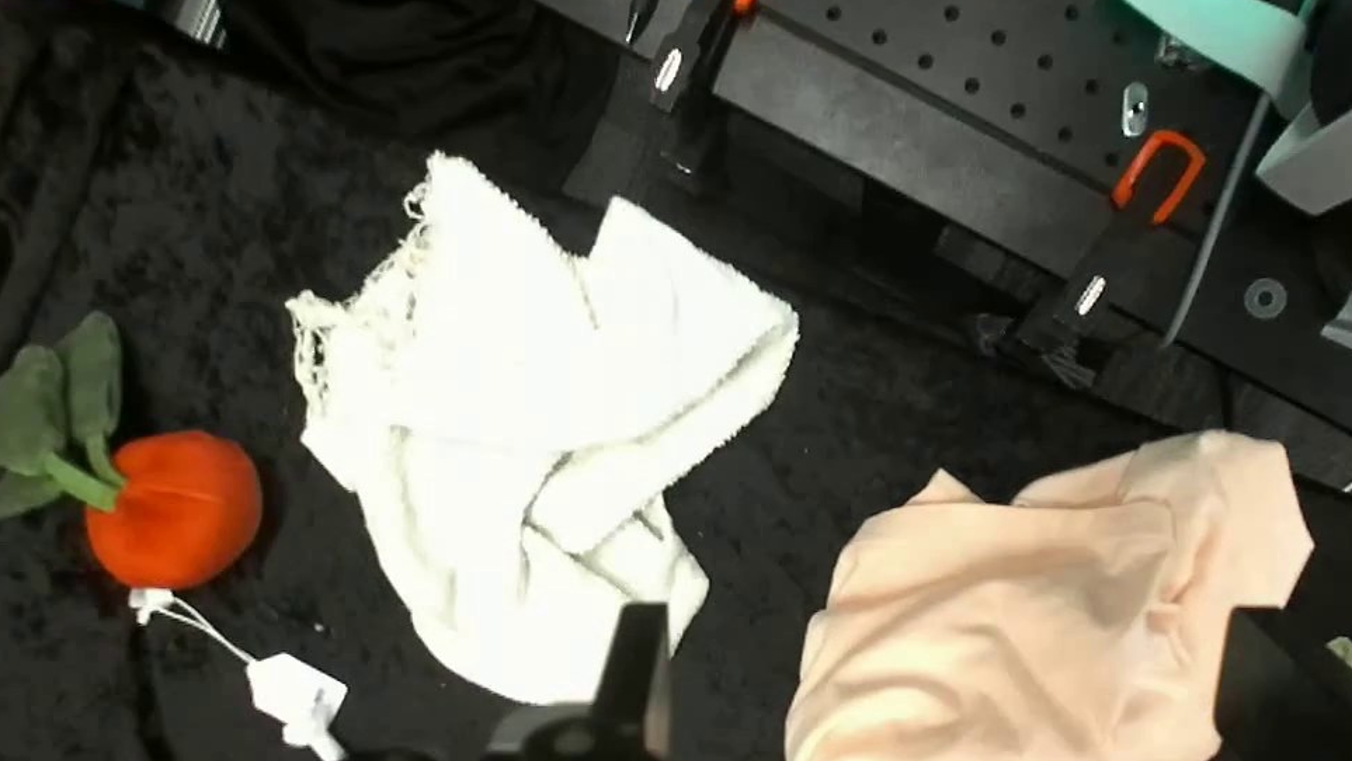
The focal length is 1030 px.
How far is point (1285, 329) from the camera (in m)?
0.51
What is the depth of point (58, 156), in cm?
55.4
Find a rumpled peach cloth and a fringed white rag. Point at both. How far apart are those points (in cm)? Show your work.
Rumpled peach cloth: at (1003, 647), depth ≈ 46.2 cm
Fringed white rag: at (525, 410), depth ≈ 50.0 cm
Gap in the image plane ≈ 24.8 cm
Depth gap = 50.0 - 46.2 = 3.8 cm
Straight-line distance = √(gap in the image plane² + depth gap²) = √(24.8² + 3.8²) = 25.1 cm
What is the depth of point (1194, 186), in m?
0.50
